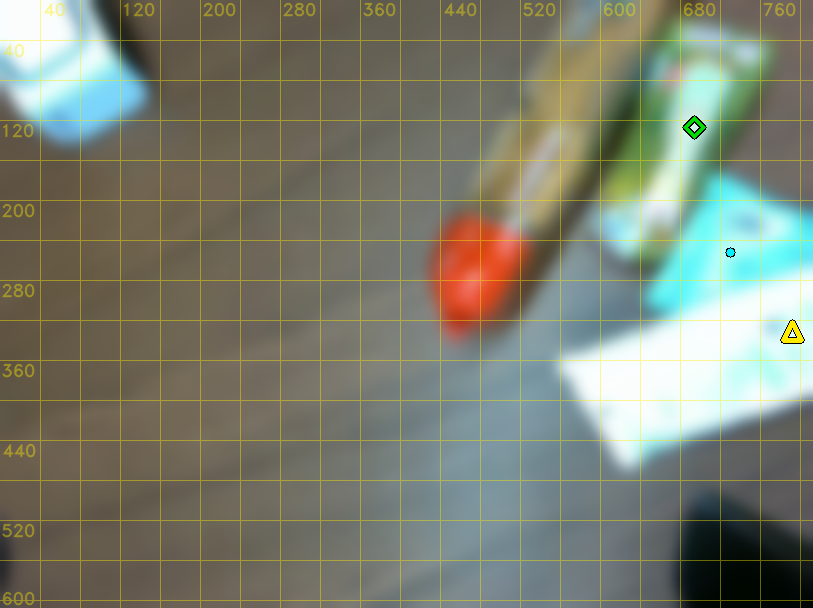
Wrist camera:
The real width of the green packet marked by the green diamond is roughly 5.3cm.
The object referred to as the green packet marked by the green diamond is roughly 14.0cm long.
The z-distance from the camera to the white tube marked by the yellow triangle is 33.7cm.
